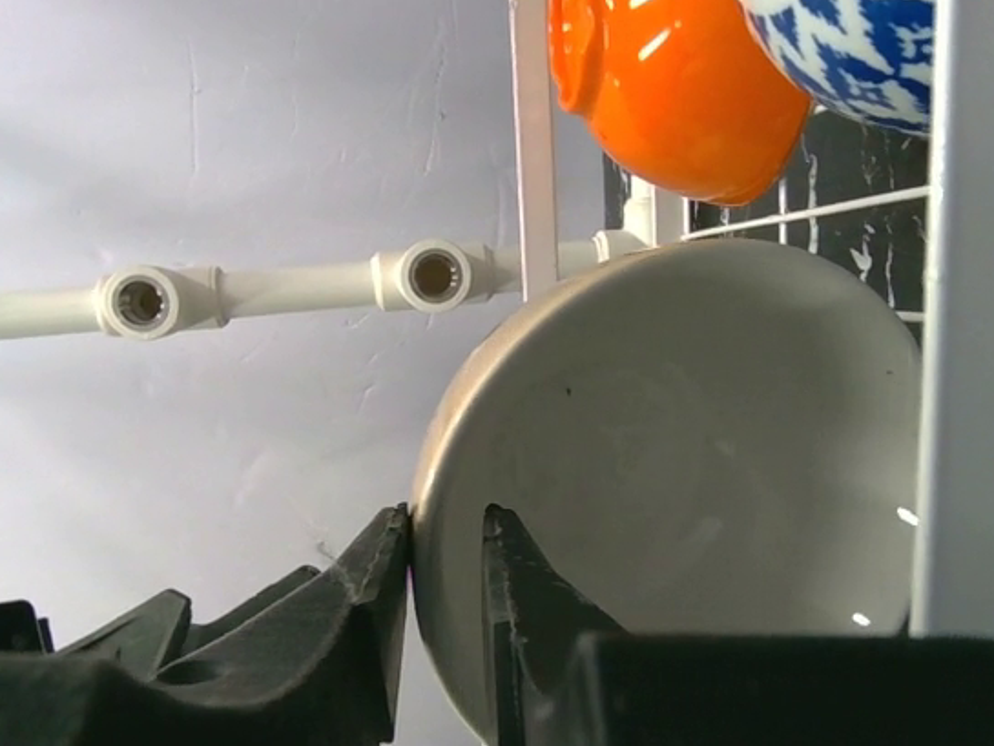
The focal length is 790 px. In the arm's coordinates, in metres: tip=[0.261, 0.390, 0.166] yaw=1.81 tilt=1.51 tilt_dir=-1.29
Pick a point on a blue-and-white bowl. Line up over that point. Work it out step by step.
Blue-and-white bowl: at (841, 37)
Where the gripper would land: (465, 525)
Offset right in the image ≈ -0.040 m, ignoring height (the point only appears right of the landing spot because of the viewpoint)
Offset up in the image ≈ 0.071 m
Image right, in the arm's axes = (cos(yaw), sin(yaw)) = (cos(1.81), sin(1.81)) = (-0.237, 0.972)
Image up, in the arm's axes = (-sin(yaw), cos(yaw)) = (-0.972, -0.237)
Move = offset right × image right + offset up × image up = -0.040 × (-0.237, 0.972) + 0.071 × (-0.972, -0.237) = (-0.060, -0.056) m
New position = tip + move = (0.261, 0.390) + (-0.060, -0.056) = (0.201, 0.334) m
Length of the move = √((-0.060)² + (-0.056)²) = 0.082 m
Already lined up (within 0.02 m)? 0.082 ≥ 0.02, so no
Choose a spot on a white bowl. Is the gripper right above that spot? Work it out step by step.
White bowl: at (681, 411)
Where the gripper would land: (465, 525)
Offset right in the image ≈ -0.028 m, ignoring height (the point only appears right of the landing spot because of the viewpoint)
Offset up in the image ≈ -0.005 m, ignoring height (the point only appears above the landing spot because of the viewpoint)
Image right, in the arm's axes = (cos(yaw), sin(yaw)) = (cos(1.81), sin(1.81)) = (-0.237, 0.972)
Image up, in the arm's axes = (-sin(yaw), cos(yaw)) = (-0.972, -0.237)
Move = offset right × image right + offset up × image up = -0.028 × (-0.237, 0.972) + (-0.005) × (-0.972, -0.237) = (0.011, -0.026) m
New position = tip + move = (0.261, 0.390) + (0.011, -0.026) = (0.272, 0.364) m
Length of the move = √(0.011² + (-0.026)²) = 0.028 m
Lined up (within 0.02 m)? 0.028 ≥ 0.02, so no
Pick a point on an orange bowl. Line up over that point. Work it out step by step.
Orange bowl: at (681, 95)
Where the gripper would land: (465, 525)
Offset right in the image ≈ -0.119 m, ignoring height (the point only appears right of the landing spot because of the viewpoint)
Offset up in the image ≈ 0.017 m
Image right, in the arm's axes = (cos(yaw), sin(yaw)) = (cos(1.81), sin(1.81)) = (-0.237, 0.972)
Image up, in the arm's axes = (-sin(yaw), cos(yaw)) = (-0.972, -0.237)
Move = offset right × image right + offset up × image up = -0.119 × (-0.237, 0.972) + 0.017 × (-0.972, -0.237) = (0.012, -0.120) m
New position = tip + move = (0.261, 0.390) + (0.012, -0.120) = (0.273, 0.270) m
Length of the move = √(0.012² + (-0.120)²) = 0.121 m
Already lined up (within 0.02 m)? 0.121 ≥ 0.02, so no
